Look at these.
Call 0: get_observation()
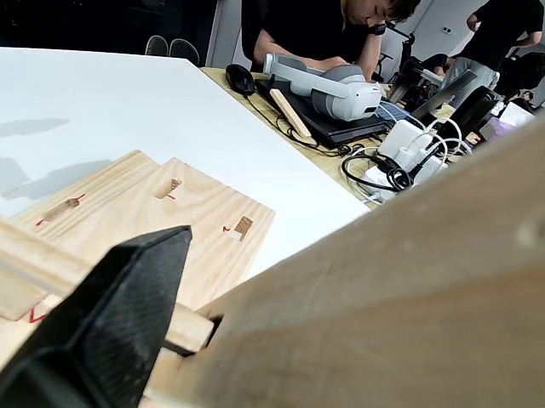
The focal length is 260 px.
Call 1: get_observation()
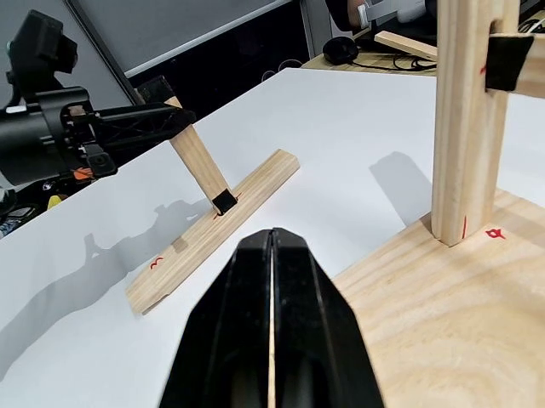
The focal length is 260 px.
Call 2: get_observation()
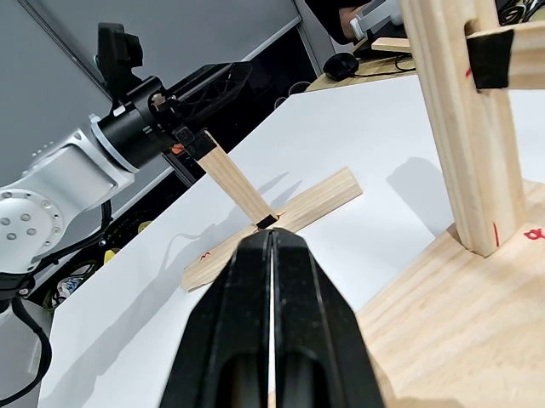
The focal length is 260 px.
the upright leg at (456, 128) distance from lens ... 4.9 inches
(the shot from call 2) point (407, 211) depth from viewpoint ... 9.2 inches
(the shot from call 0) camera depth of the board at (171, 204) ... 8.6 inches
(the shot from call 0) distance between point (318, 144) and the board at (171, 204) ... 14.4 inches
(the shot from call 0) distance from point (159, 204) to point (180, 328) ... 5.9 inches
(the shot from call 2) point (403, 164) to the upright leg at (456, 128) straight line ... 6.4 inches
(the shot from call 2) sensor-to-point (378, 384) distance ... 2.0 inches
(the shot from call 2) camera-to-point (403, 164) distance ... 11.0 inches
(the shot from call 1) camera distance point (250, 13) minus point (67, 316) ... 42.1 inches
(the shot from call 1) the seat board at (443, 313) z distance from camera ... 5.7 inches
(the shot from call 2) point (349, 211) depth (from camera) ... 10.7 inches
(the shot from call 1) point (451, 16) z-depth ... 4.6 inches
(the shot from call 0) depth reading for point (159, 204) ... 8.4 inches
